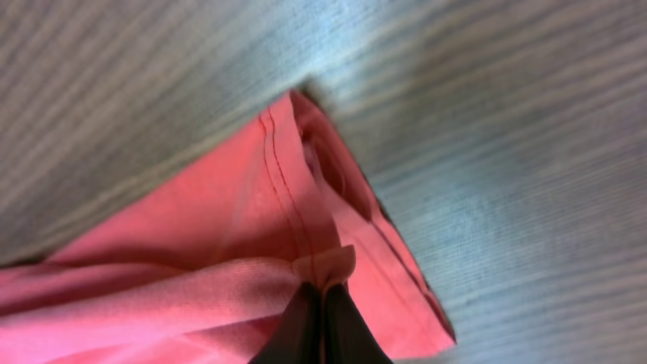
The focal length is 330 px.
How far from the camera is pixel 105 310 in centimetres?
22.8

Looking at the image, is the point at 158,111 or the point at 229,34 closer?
the point at 229,34

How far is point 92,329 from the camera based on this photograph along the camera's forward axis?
23.4 centimetres

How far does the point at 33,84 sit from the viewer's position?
0.636 feet

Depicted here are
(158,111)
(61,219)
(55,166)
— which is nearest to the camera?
(158,111)

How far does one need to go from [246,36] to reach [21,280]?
0.264m

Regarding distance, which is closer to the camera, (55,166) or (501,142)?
(501,142)

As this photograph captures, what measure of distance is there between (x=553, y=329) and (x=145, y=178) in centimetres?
27.6

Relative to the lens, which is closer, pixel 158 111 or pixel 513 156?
pixel 513 156

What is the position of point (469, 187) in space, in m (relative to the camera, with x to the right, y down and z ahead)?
(0.080, 0.004, 0.175)

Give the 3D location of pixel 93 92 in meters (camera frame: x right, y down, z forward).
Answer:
(-0.132, -0.051, 0.189)

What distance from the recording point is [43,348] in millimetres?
254

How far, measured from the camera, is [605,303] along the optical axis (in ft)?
0.626

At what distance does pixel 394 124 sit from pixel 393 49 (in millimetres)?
36

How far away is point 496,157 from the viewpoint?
6.54 inches

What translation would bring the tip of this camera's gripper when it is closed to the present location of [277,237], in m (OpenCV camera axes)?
(-0.025, -0.002, 0.099)

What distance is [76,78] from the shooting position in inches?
7.37

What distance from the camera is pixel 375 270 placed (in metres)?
0.204

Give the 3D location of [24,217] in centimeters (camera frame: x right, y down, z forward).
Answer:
(-22.2, 2.8, 24.4)

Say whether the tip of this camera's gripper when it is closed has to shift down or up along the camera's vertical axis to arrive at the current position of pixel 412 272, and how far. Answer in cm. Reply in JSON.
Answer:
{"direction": "down", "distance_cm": 2.3}

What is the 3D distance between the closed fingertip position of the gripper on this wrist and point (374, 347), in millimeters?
37

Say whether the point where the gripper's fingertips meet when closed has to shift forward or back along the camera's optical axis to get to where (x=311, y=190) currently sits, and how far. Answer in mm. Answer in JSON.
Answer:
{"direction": "forward", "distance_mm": 83}

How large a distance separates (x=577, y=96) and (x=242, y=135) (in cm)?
16.5

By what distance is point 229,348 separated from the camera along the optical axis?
22.0 cm

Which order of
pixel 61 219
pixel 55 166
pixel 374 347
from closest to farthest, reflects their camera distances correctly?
pixel 374 347 → pixel 55 166 → pixel 61 219

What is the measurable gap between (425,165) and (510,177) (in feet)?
0.143

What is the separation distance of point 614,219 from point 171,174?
0.820 ft
